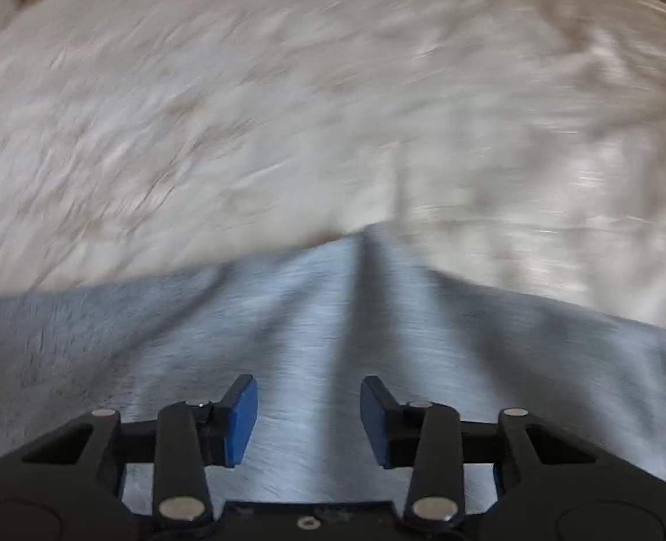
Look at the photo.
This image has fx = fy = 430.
Q1. From the viewpoint of this shot, is the point at <596, 132> under 100 millimetres away?
A1. No.

Q2. The point at <110, 459> or the crumpled bedspread at <241, 103>, which one's closer? Tell me briefly.
A2. It's the point at <110, 459>.

Q3. For this image, determine the depth of the point at <234, 101>. Give it in millimetres. Tell me briefly.
A3. Depth: 377 millimetres.

Q4. What is the depth value of the pants at <10, 352> in millimetres? Tell me briefly.
A4. The depth is 218 millimetres.

